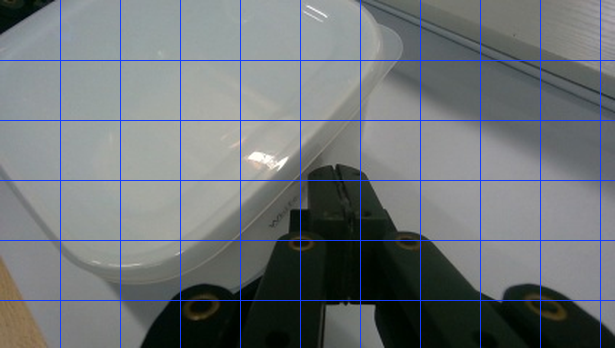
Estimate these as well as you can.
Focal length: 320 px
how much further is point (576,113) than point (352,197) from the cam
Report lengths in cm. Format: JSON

{"result_cm": 6.3}

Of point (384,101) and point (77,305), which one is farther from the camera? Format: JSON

{"result": "point (384,101)"}

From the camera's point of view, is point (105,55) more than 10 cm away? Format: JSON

{"result": true}

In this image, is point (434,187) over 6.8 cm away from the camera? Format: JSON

{"result": true}

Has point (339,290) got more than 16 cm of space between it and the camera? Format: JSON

{"result": false}

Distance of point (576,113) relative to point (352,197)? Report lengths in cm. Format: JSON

{"result_cm": 13.8}

